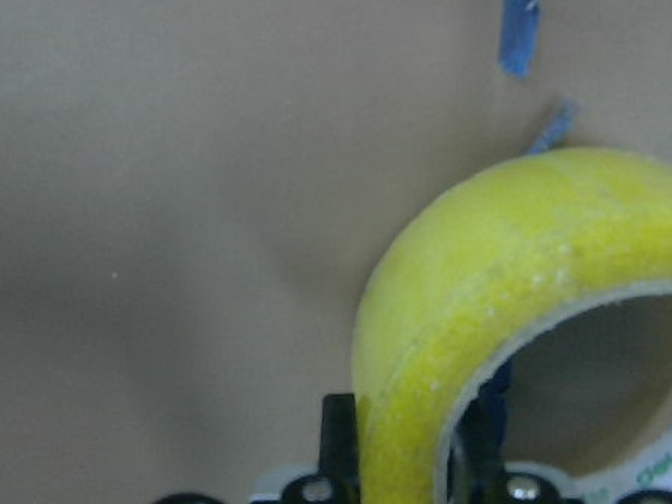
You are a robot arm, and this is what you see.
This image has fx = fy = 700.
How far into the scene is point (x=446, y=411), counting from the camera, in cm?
13.1

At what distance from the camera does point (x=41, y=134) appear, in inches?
6.6

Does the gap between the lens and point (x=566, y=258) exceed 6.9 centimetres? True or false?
True.

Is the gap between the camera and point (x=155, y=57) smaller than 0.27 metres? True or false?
True.

